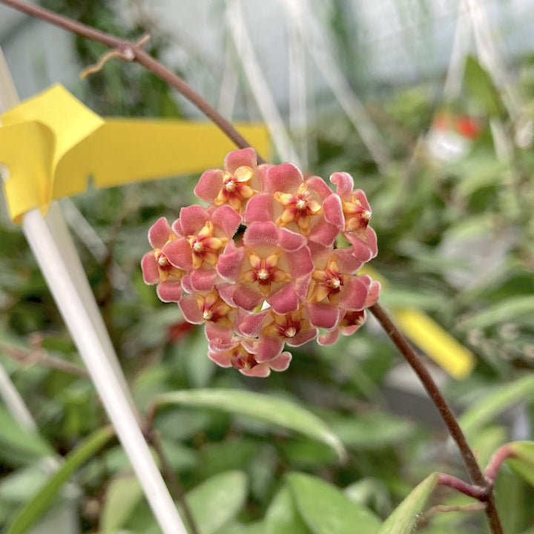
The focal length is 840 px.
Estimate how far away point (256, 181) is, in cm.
18.3
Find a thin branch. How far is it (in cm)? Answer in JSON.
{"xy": [432, 394], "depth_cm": 19.2}
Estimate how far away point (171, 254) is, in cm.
18.1
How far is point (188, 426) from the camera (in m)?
0.372
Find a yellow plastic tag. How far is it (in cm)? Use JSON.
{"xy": [430, 337], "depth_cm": 30.8}
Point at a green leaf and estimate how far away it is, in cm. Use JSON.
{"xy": [258, 410], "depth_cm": 25.2}
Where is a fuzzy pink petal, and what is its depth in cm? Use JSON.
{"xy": [231, 262], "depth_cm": 17.2}
